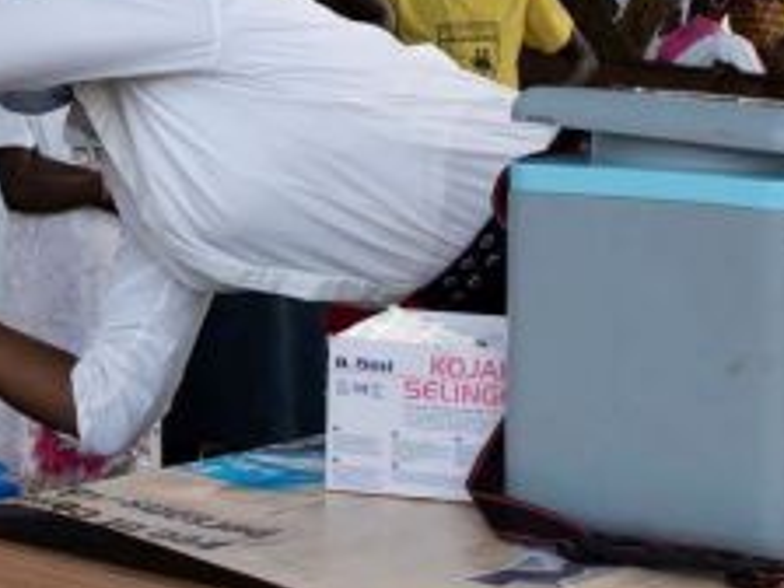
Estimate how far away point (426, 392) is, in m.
2.43
